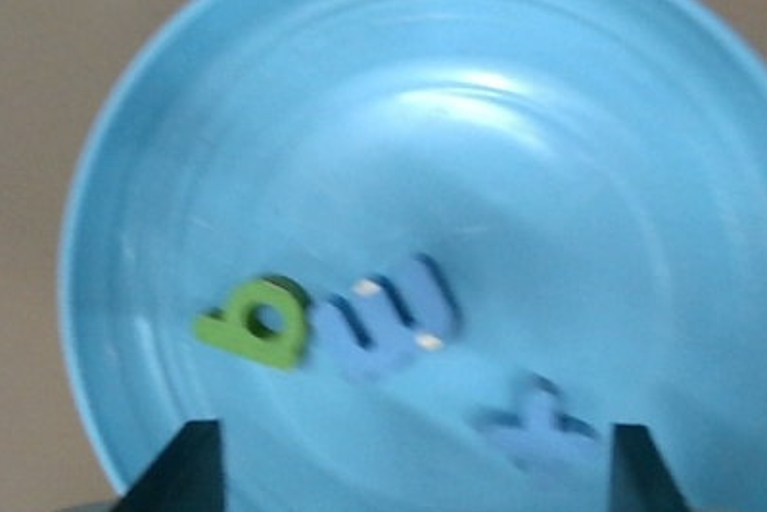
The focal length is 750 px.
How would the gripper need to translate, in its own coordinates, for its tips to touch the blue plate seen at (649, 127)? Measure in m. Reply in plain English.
Estimate: 0.057 m to the right, 0.076 m up and 0.030 m forward.
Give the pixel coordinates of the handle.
The camera can't see the handle from here.
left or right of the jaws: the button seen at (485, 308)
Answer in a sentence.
I can't spot any button.
